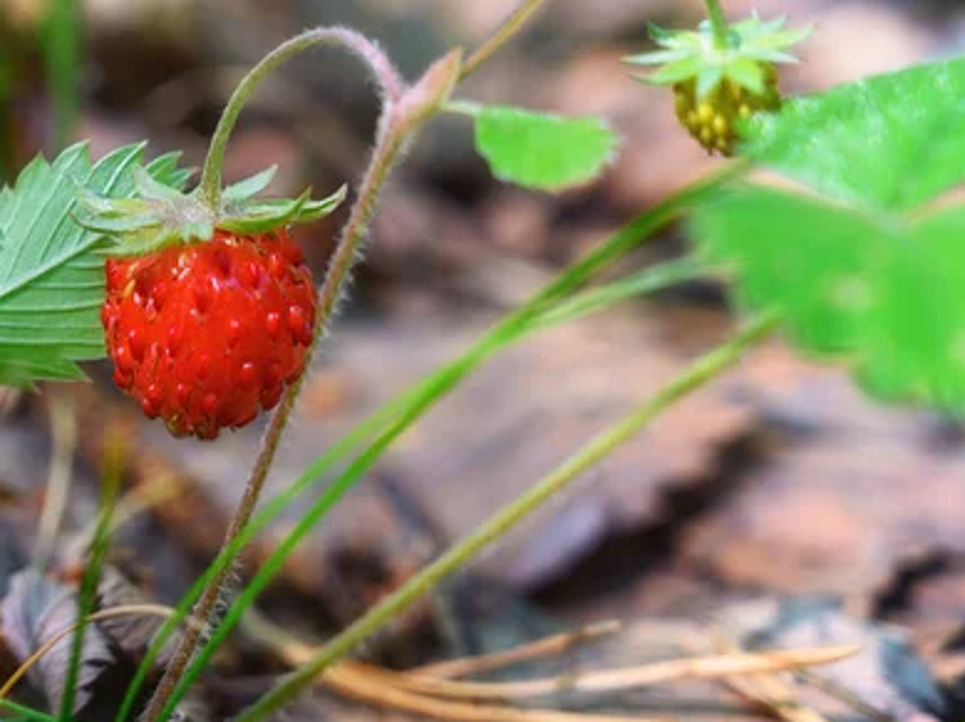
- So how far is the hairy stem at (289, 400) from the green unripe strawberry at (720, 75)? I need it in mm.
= 32
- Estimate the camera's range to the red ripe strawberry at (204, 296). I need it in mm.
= 123
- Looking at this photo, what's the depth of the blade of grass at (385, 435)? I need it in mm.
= 127
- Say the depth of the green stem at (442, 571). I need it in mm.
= 134
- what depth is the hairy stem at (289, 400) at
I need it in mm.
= 130
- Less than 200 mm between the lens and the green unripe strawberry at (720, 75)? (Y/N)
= Y
